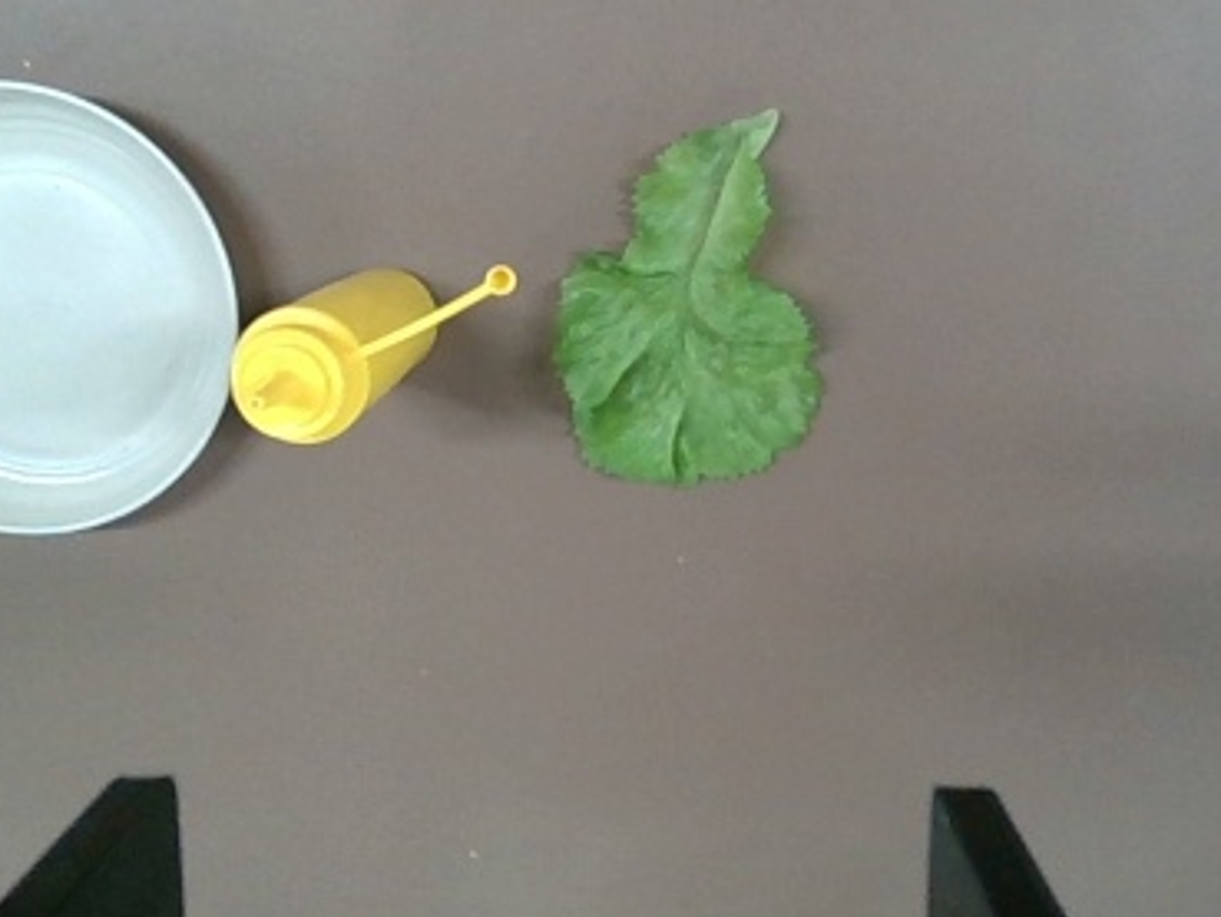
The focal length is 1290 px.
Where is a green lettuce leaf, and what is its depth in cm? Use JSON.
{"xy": [683, 359], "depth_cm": 55.7}
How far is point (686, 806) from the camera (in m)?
0.61
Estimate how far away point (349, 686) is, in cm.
60.5
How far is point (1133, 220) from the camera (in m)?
0.56
